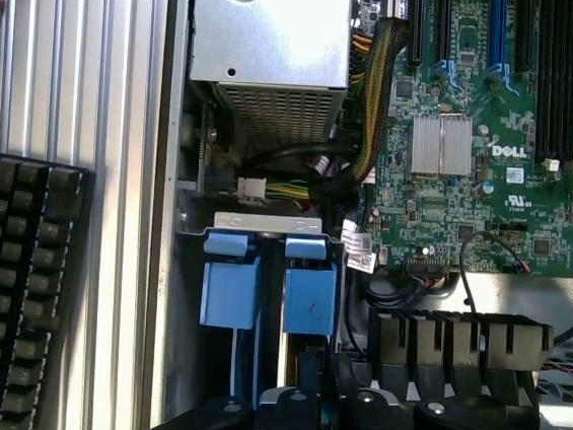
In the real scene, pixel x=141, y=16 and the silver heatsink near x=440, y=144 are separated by 26.1 centimeters, point to point.
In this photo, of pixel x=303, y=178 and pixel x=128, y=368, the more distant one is pixel x=128, y=368.
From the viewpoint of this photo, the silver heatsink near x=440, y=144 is 29.0 centimeters away.
